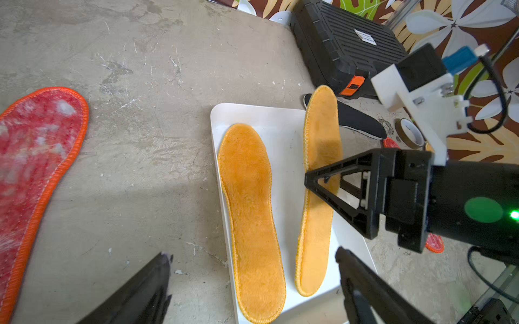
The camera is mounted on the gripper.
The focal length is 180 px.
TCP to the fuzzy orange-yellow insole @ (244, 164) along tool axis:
16.2 centimetres.
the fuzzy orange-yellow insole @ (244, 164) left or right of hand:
Left.
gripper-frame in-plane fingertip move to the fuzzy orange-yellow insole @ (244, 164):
Left by 1.9 centimetres; down by 3.4 centimetres.
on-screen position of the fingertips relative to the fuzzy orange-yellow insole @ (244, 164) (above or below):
Below.
